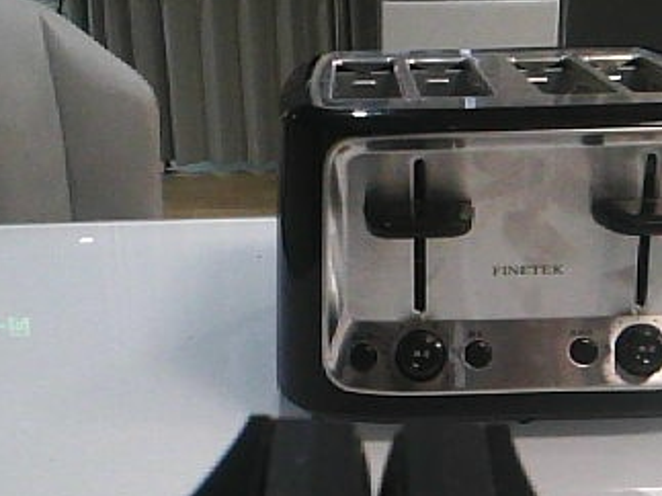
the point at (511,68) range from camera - 24in.
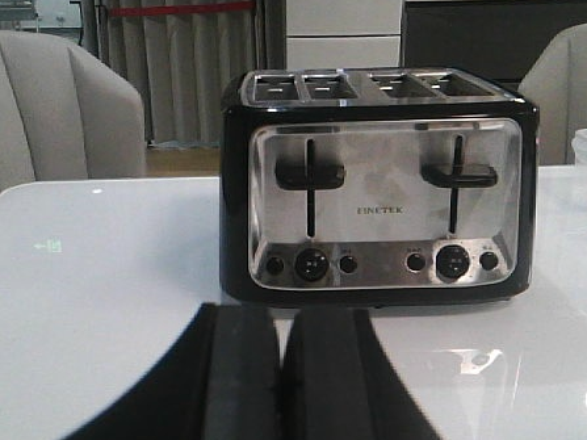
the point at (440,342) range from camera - 19in.
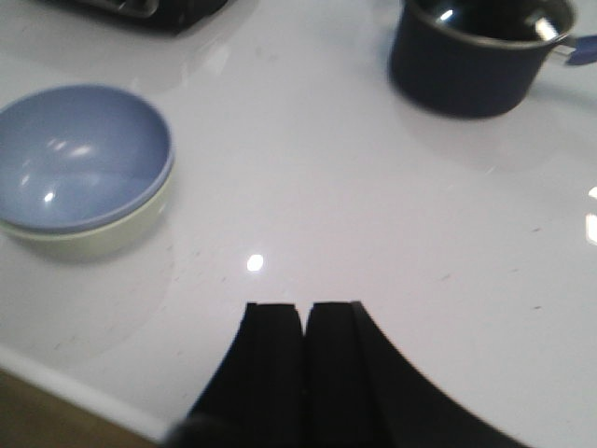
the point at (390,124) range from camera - 19in.
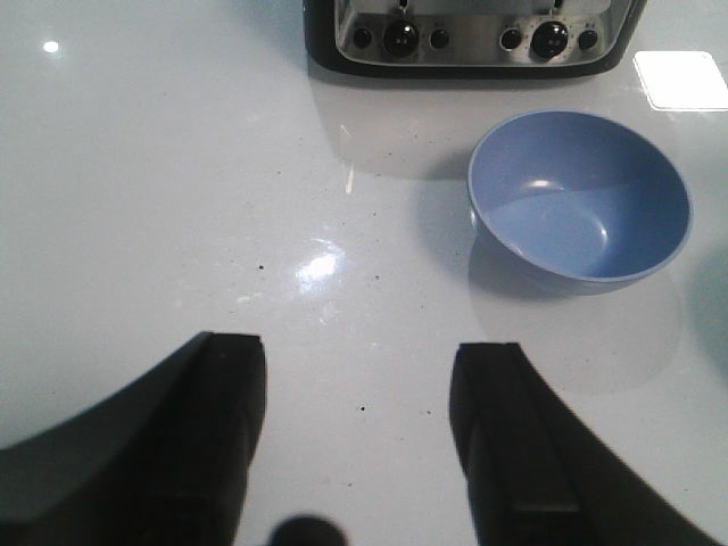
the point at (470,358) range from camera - 4in.
